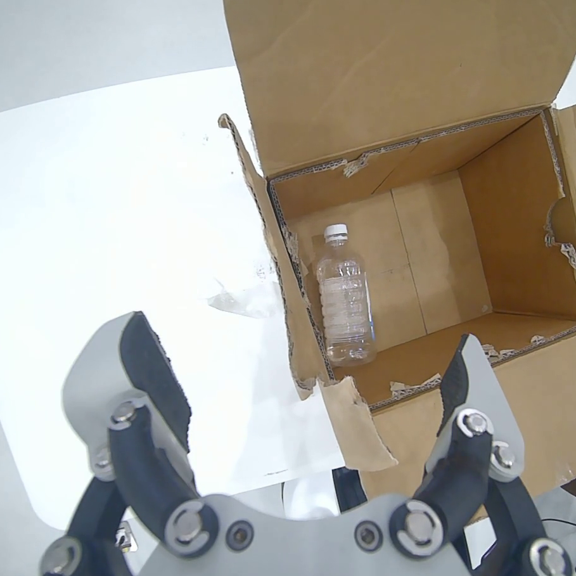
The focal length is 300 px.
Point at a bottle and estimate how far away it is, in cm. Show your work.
Position in the image: (347, 297)
Edge pixels: (334, 224), (353, 365)
Span in pixels = sqrt((353 - 334)^2 + (365 - 224)^2) = 142 px
Physical span ≈ 18.2 cm
Depth = focal length * physical span / span in pixels = 300 * 18.2 / 142 = 38.5 cm
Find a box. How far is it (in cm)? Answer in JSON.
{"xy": [395, 68], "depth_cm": 21.5}
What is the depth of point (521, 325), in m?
0.37
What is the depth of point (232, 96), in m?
0.40
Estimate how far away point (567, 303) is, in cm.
33.6
